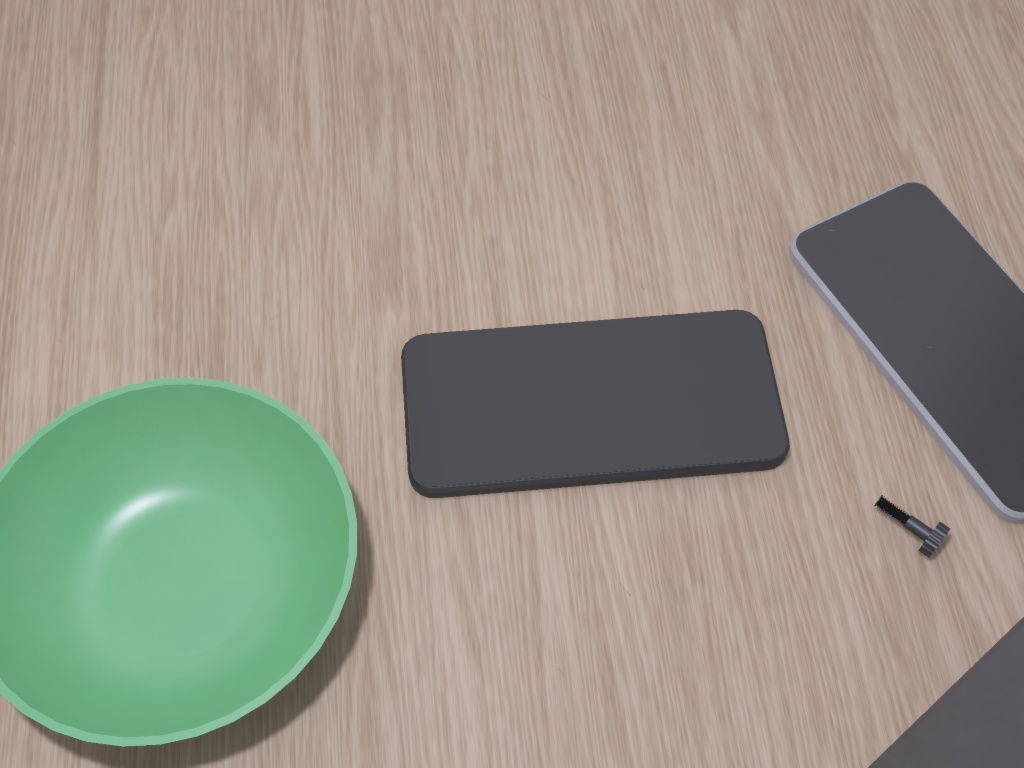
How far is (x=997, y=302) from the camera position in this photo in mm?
557

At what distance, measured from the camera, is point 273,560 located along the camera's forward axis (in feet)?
1.641

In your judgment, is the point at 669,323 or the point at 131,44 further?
the point at 131,44

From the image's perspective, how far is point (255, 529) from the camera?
1.663 feet

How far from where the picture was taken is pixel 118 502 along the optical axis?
0.509 meters

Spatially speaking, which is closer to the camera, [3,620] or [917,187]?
[3,620]

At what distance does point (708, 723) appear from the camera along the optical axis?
0.473m

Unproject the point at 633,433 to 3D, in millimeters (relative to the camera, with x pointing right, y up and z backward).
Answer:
(50, -20, -524)

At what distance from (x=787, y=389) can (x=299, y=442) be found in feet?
0.681

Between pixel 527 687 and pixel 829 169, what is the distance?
0.289 meters

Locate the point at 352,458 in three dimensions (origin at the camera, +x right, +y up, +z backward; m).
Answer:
(-0.066, -0.031, -0.527)

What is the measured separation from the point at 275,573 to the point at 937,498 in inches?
10.56

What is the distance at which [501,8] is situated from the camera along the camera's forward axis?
657 millimetres

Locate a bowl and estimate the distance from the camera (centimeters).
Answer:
[168,560], 50.0 centimeters

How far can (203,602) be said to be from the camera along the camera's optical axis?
49.2cm

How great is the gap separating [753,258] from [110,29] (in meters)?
0.345

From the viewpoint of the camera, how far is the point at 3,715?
47.4 cm

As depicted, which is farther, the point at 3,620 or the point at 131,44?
the point at 131,44
